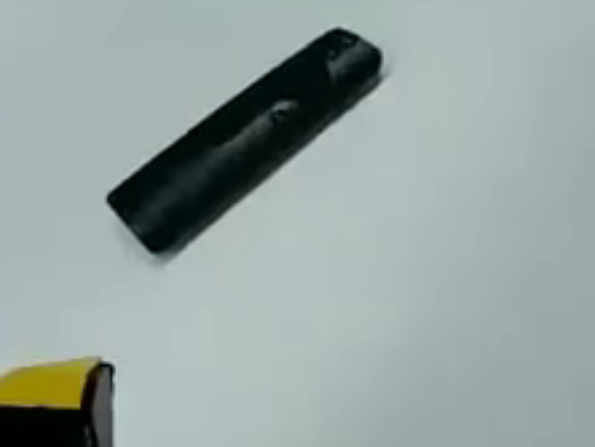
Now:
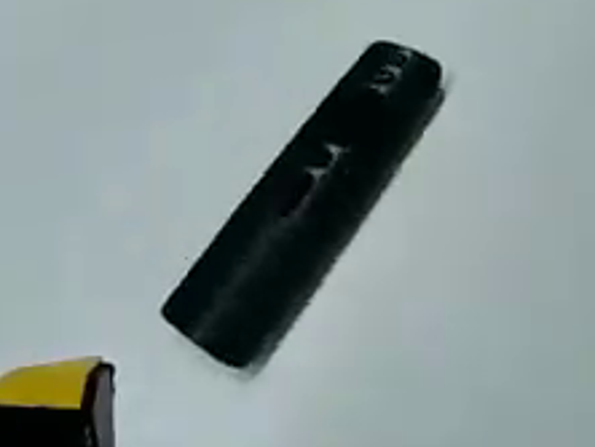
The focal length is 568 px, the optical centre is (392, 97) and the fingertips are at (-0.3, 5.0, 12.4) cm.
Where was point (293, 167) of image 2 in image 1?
[239, 111]
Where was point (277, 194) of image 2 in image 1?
[221, 128]
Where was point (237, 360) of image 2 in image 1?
[156, 246]
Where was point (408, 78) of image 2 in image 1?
[353, 60]
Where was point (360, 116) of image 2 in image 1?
[305, 81]
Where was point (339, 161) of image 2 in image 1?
[276, 112]
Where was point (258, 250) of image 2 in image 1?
[194, 166]
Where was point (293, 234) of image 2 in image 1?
[225, 159]
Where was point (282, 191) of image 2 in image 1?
[226, 127]
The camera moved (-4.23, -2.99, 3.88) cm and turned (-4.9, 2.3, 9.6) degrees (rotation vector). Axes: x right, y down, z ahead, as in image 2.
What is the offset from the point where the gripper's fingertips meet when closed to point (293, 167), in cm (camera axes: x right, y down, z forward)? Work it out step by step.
Match in image 1: (239, 111)
Lens distortion: small
With the camera's turn undone = (239, 111) rotated by (4.9, -2.3, -9.6) degrees = (215, 90)
Shift in x = 215 - 293 = -78 px
Pixels from centre = 215 - 392 = -177 px
Depth = (focal length * move right - pixels from centre * move ahead) / shift = (568 * (-4.23) - (-177) * 3.88) / (-78) = (-2402.64 - (-686.76)) / (-78) = -1715.88 / (-78) = 22.0 cm
Right of the camera = (x - centre x) * depth / focal length = (293 - 392) * 22.0 / 568 = -3.8 cm
Down from the camera = (y - centre y) * depth / focal length = (167 - 97) * 22.0 / 568 = 2.7 cm
From the fingertips = (right, down, depth) - fingertips = (-3.8, 2.7, 22.0) - (-0.3, 5.0, 12.4) = (-3.5, -2.3, 9.6) cm
Is that point where the fingertips would close? no
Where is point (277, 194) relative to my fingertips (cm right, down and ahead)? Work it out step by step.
Match in image 1: (221, 128)
Lens distortion: small
With the camera's turn undone = (221, 128) rotated by (4.9, -2.3, -9.6) degrees = (200, 110)
Shift in y = 110 - 194 = -84 px
Pixels from centre = 110 - 97 = 13 px
Depth = (focal length * move down - pixels from centre * move ahead) / shift = (568 * (-2.99) - 13 * 3.88) / (-84) = (-1698.32 - 50.44) / (-84) = -1748.76 / (-84) = 20.8 cm
Right of the camera = (x - centre x) * depth / focal length = (277 - 392) * 20.8 / 568 = -4.2 cm
Down from the camera = (y - centre y) * depth / focal length = (194 - 97) * 20.8 / 568 = 3.6 cm
From the fingertips = (right, down, depth) - fingertips = (-4.2, 3.6, 20.8) - (-0.3, 5.0, 12.4) = (-3.9, -1.4, 8.4) cm
Is that point where the fingertips would close? no
